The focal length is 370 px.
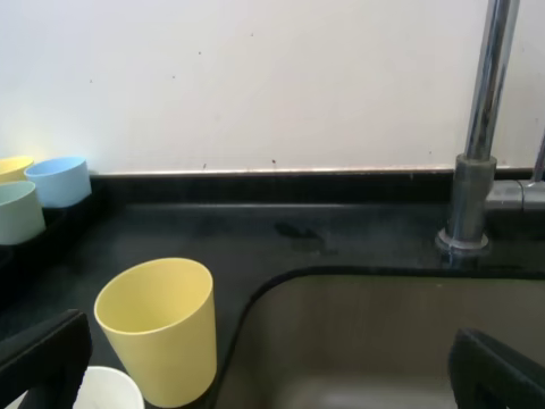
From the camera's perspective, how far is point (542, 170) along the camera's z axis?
14.00 inches

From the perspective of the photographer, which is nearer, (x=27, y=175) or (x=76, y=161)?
(x=27, y=175)

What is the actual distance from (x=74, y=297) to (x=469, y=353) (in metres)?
0.385

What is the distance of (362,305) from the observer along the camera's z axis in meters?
0.330

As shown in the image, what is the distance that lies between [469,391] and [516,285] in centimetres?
30.4

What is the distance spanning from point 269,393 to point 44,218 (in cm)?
36.5

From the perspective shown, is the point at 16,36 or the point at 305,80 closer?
the point at 305,80

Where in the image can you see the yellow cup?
[159, 324]

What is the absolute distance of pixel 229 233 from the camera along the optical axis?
45.3cm

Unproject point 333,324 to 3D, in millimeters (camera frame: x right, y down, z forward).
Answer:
(51, 101, 313)

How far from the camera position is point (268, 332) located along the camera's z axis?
1.022ft

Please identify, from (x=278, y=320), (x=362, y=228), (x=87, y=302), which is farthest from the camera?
(x=362, y=228)

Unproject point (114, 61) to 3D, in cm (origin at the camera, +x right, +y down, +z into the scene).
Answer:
(-20.2, -18.2, 47.3)

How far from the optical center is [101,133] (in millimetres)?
524

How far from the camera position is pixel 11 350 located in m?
0.072

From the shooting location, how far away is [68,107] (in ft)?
1.691

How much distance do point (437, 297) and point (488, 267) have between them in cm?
6.6

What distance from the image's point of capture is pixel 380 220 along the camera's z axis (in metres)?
0.443
